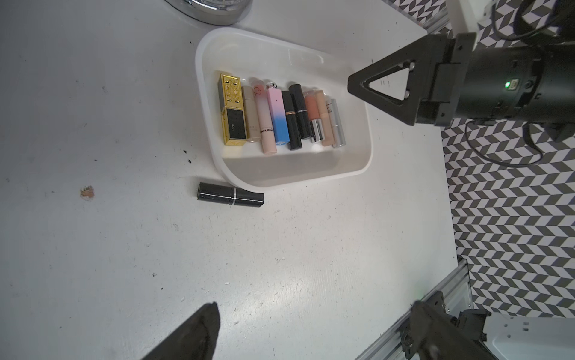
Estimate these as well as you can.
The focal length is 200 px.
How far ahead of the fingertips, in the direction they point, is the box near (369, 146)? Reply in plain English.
In the gripper's forward direction, the gap from the tips to the box near (369, 146) measures 302mm.
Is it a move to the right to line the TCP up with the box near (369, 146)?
Yes.
